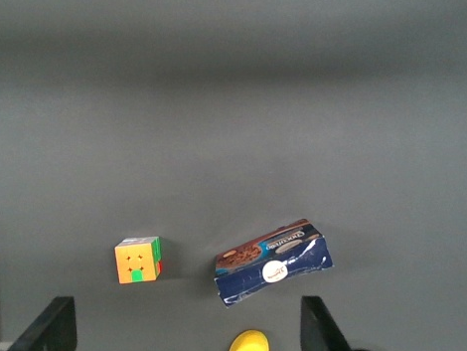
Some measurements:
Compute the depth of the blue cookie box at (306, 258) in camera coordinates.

The camera sees the blue cookie box at (306, 258) at a depth of 20.5 inches.

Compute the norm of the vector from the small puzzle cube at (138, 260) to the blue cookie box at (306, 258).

The actual distance between the small puzzle cube at (138, 260) and the blue cookie box at (306, 258) is close to 9.3 inches.

